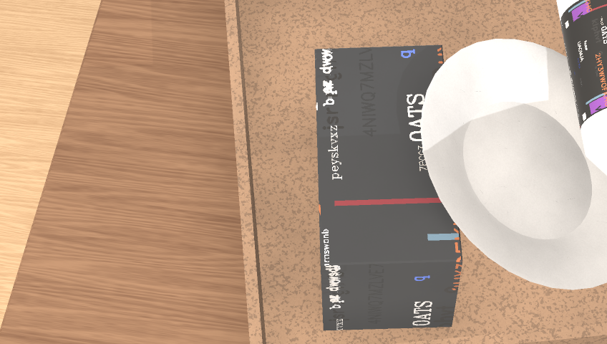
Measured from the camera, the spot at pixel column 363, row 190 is 0.620 m away.
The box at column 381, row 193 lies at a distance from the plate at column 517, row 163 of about 0.082 m.
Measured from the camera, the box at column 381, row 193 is 0.619 m away.
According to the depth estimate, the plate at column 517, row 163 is 0.652 m from the camera.
